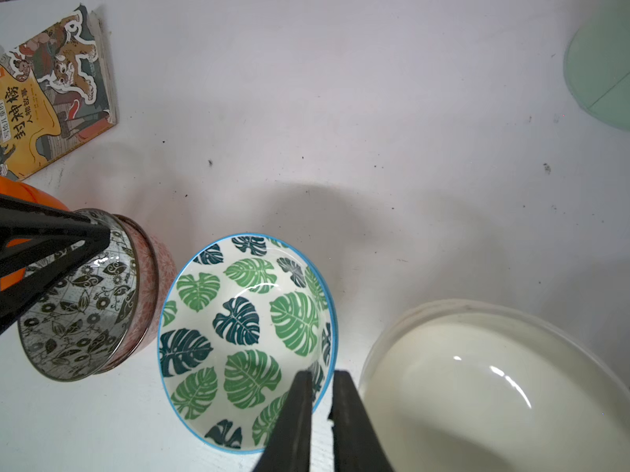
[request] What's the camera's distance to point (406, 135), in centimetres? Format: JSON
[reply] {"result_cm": 23.0}
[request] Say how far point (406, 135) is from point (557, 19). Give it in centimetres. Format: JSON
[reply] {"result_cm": 14.8}
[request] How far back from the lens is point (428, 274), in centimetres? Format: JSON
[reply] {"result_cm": 20.7}
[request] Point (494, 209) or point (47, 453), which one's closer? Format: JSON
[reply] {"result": "point (494, 209)"}
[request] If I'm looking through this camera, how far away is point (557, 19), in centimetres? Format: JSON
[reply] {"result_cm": 21.5}
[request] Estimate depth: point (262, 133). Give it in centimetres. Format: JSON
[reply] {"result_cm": 26.6}
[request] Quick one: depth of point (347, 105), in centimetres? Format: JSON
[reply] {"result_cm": 24.8}
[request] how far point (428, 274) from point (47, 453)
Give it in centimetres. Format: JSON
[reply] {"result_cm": 40.2}
